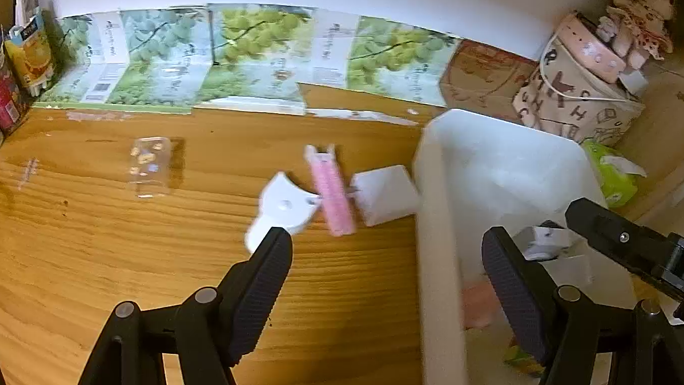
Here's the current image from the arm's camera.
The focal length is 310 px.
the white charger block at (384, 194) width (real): 6.3 centimeters
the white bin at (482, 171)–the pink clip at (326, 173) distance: 21.7 centimeters
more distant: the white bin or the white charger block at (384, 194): the white bin
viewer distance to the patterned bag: 45.9 centimeters
